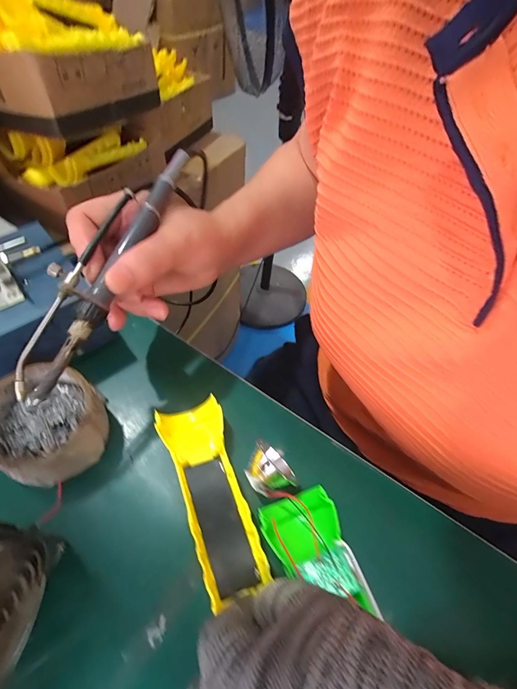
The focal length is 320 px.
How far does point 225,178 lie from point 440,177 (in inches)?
23.74

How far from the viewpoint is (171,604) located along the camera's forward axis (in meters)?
0.19

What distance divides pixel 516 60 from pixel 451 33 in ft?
0.10

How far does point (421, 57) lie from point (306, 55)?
4.88 inches

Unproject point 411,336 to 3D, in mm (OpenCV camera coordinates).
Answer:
(95, -3, 210)

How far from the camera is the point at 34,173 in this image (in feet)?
1.55

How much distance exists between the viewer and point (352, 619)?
123mm

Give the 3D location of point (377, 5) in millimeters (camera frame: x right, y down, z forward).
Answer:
(61, -178, 195)

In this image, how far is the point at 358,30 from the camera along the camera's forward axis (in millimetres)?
207

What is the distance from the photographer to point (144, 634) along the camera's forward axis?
0.18 m

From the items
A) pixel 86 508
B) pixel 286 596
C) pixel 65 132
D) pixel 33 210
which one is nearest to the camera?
pixel 286 596

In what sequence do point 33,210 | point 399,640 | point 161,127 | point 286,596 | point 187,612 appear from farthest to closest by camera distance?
point 161,127
point 33,210
point 187,612
point 286,596
point 399,640

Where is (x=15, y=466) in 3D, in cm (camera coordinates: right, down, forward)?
(-16.5, 8.4, 19.5)

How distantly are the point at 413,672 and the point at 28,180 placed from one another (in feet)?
2.15

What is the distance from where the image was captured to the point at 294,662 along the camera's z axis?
0.353 ft

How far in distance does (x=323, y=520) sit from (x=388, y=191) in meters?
0.22

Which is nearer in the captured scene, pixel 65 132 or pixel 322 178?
pixel 322 178

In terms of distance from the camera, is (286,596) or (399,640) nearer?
(399,640)

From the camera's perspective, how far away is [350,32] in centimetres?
20.9

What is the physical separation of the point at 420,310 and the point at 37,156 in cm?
57.7

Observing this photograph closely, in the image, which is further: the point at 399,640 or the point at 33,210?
the point at 33,210

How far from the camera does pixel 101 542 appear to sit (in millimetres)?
205

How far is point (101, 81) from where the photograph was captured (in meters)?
0.42
